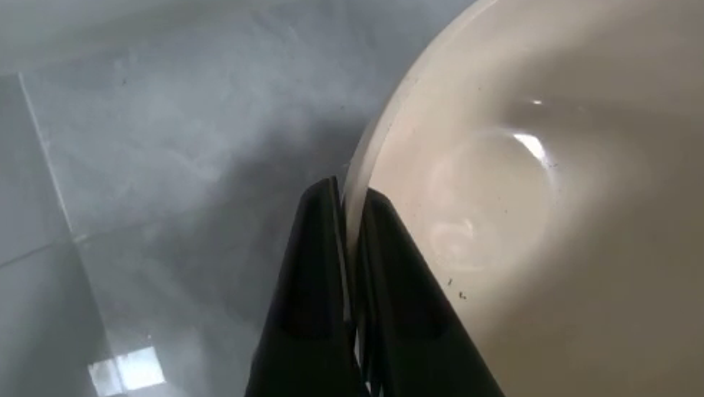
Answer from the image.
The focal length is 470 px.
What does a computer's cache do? It keeps frequently used data close at hand so it can be reached faster.
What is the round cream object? A bowl or basin
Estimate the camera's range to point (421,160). About 15.8cm from the camera.
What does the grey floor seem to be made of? It seems to be made of smooth, shiny tiles.
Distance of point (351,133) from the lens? The depth is 66.6cm.
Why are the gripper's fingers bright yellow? They aren't yellow; they're black.
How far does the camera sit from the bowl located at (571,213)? Estimated at 17.2cm.
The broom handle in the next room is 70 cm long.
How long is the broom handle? 70 cm
